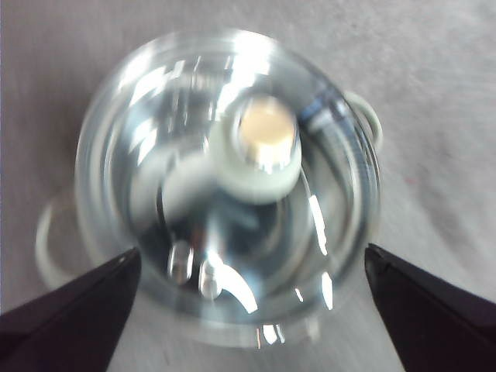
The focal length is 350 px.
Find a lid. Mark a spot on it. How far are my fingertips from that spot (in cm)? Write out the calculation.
Where the fingertips would meet: at (253, 257), depth ≈ 13.3 cm
Lid: at (225, 187), depth ≈ 25.8 cm
Ahead = object depth - fingertip depth = 25.8 - 13.3 = 12.5 cm
Right of the fingertips ≈ -2.0 cm
Down from the fingertips ≈ -2.6 cm
Total distance = √(ahead² + right² + down²) = √(12.5² + (-2.0)² + (-2.6)²) = 12.9 cm
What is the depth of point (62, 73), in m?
0.415
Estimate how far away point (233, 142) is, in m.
0.236
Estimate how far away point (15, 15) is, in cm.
42.2
